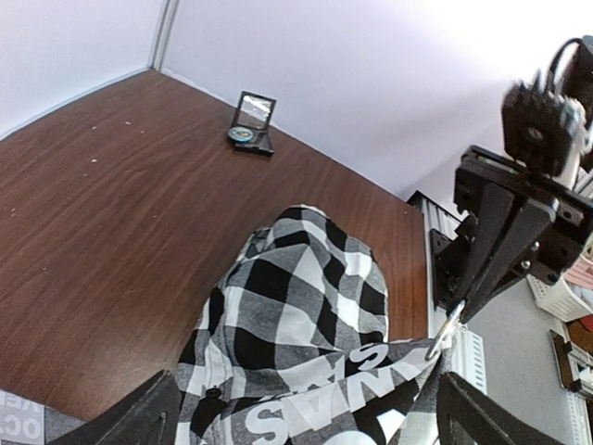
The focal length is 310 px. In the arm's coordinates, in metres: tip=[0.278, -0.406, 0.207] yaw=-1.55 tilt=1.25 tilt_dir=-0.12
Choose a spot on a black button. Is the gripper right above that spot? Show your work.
Black button: pixel (213, 393)
Spot straight below the gripper: (234, 435)
Error right in the picture ≈ -0.013 m
Error up in the picture ≈ 0.036 m
Picture right, in the arm's axes = (cos(yaw), sin(yaw)) = (cos(-1.55), sin(-1.55)) = (0.021, -1.000)
Picture up, in the arm's axes = (-sin(yaw), cos(yaw)) = (1.000, 0.021)
Move = error right · picture right + error up · picture up = -0.013 · (0.021, -1.000) + 0.036 · (1.000, 0.021) = (0.036, 0.014) m
Goal = tip + move = (0.278, -0.406) + (0.036, 0.014) = (0.314, -0.392) m
Distance to move = √(0.036² + 0.014²) = 0.039 m
Lined up (within 0.02 m)? 0.039 ≥ 0.02, so no
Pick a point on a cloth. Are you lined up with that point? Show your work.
Cloth: pixel (289, 361)
Spot straight below the gripper: (234, 435)
Error right in the picture ≈ 0.047 m
Error up in the picture ≈ 0.075 m
Picture right, in the arm's axes = (cos(yaw), sin(yaw)) = (cos(-1.55), sin(-1.55)) = (0.021, -1.000)
Picture up, in the arm's axes = (-sin(yaw), cos(yaw)) = (1.000, 0.021)
Move = error right · picture right + error up · picture up = 0.047 · (0.021, -1.000) + 0.075 · (1.000, 0.021) = (0.076, -0.045) m
Goal = tip + move = (0.278, -0.406) + (0.076, -0.045) = (0.354, -0.451) m
Distance to move = √(0.076² + (-0.045)²) = 0.088 m
Lined up (within 0.02 m)? 0.088 ≥ 0.02, so no
